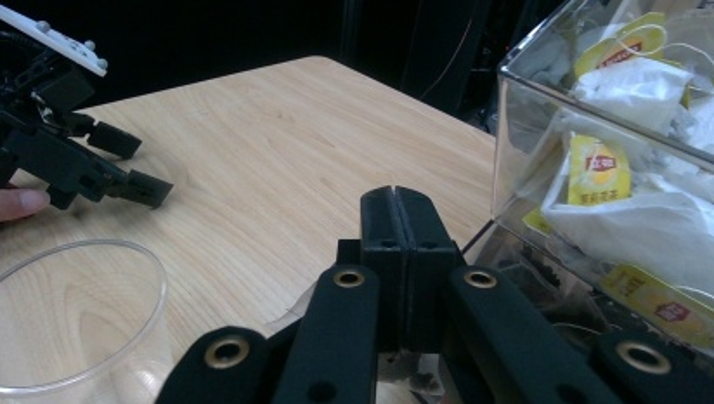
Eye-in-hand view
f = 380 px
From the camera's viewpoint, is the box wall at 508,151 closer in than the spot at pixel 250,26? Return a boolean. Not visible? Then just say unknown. true
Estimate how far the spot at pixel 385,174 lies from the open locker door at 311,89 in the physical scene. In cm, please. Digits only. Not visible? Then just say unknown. unknown
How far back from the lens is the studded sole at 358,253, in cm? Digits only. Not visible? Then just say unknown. unknown
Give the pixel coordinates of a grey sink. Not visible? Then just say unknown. unknown
